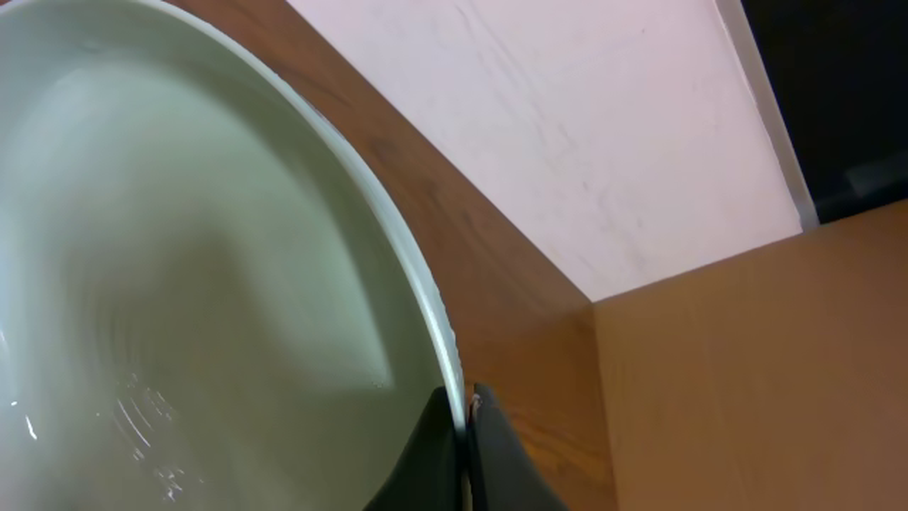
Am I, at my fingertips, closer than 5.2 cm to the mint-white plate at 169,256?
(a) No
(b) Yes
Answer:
a
